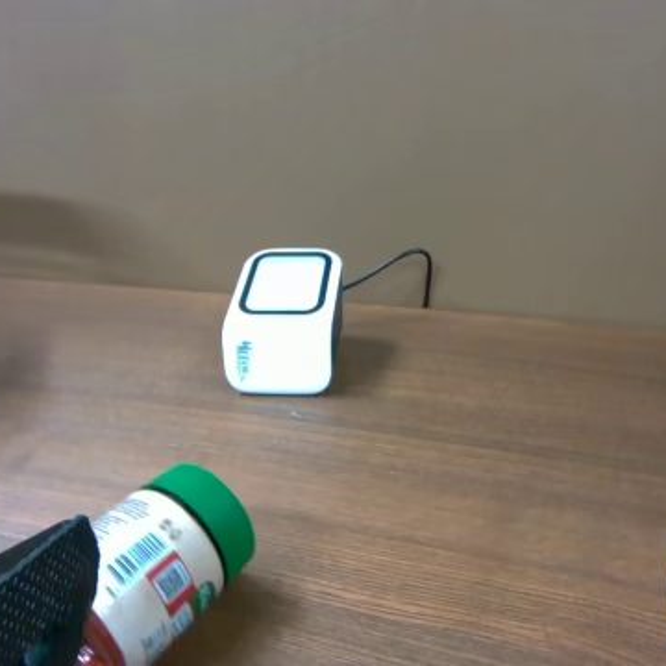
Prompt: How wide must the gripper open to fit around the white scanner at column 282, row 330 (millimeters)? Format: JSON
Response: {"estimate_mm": 94}

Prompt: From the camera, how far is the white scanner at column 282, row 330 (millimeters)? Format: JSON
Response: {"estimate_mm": 476}

